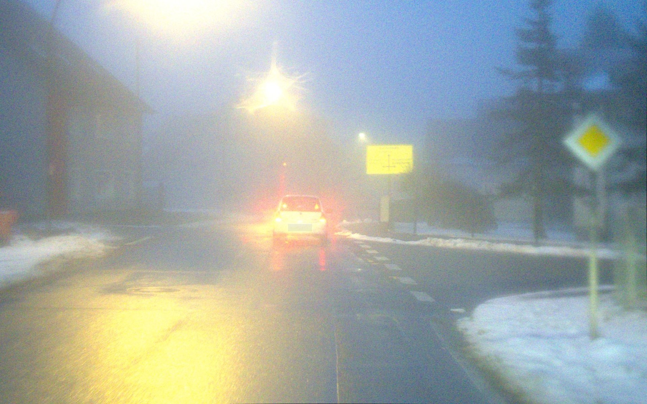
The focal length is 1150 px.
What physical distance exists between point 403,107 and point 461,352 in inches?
2250

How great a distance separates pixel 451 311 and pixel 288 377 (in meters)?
6.68

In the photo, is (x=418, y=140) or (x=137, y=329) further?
(x=418, y=140)

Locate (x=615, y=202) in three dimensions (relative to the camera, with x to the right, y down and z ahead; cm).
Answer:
(1081, 16, 4243)

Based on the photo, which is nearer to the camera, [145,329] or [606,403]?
[606,403]

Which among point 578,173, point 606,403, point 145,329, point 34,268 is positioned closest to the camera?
point 606,403

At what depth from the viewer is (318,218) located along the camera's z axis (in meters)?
32.6

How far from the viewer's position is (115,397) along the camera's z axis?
8536 millimetres

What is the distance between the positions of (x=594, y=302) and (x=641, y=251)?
3062 mm

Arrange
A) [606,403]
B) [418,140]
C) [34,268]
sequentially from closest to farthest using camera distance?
[606,403] → [34,268] → [418,140]

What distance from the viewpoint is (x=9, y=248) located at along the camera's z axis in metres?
26.0

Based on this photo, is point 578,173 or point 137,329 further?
point 137,329

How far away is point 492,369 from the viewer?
9.97m

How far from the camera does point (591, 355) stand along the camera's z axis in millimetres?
10211

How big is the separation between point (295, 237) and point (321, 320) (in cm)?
1902

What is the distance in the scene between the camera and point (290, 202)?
32.8m

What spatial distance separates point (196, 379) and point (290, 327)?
12.7 ft

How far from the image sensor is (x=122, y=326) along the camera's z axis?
1262 centimetres

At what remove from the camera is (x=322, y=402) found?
838cm

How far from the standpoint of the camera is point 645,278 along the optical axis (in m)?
12.7

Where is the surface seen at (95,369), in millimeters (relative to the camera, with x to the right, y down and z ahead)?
(-1890, 1427, 9665)

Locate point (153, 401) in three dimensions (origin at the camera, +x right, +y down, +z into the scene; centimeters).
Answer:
(-121, 146, 834)

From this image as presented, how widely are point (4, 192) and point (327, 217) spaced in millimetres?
8998
